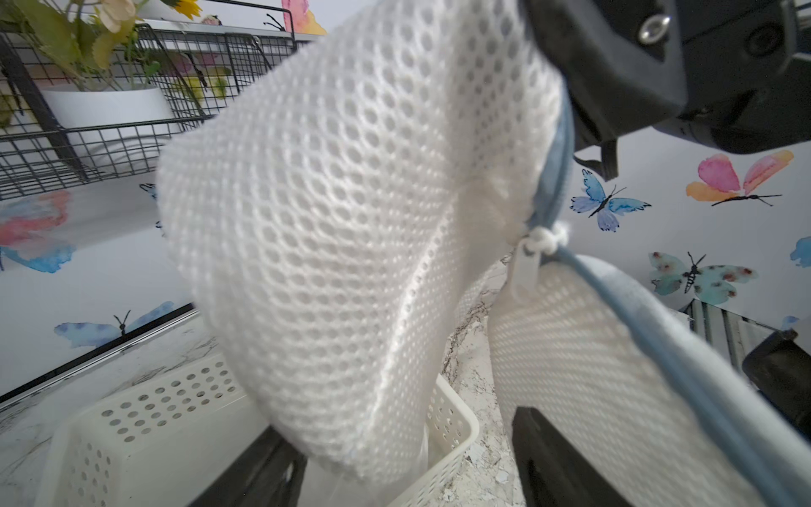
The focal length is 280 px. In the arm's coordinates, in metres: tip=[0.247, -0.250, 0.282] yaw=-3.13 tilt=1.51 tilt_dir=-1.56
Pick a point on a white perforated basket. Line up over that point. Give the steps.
White perforated basket: pixel (145, 448)
Spot straight below the gripper: (409, 419)
Gap right in the picture ≈ -0.298 m
Gap up in the picture ≈ 0.119 m (measured in the arm's xy plane; from this camera angle, the point appears below the landing spot)
Picture right, in the arm's axes = (cos(yaw), sin(yaw)) = (cos(-3.13), sin(-3.13)) = (-1.000, -0.012)
Picture up, in the arm's axes = (-sin(yaw), cos(yaw)) = (0.012, -1.000)
Move = gap right · picture right + gap up · picture up = -0.298 · (-1.000, -0.012) + 0.119 · (0.012, -1.000) = (0.299, -0.115) m
Target = tip + move = (0.247, -0.250) + (0.299, -0.115) = (0.546, -0.365) m
Distance to move = √(0.299² + (-0.115)²) = 0.320 m
Lined up to begin with (within 0.02 m)? 0.320 ≥ 0.02, so no
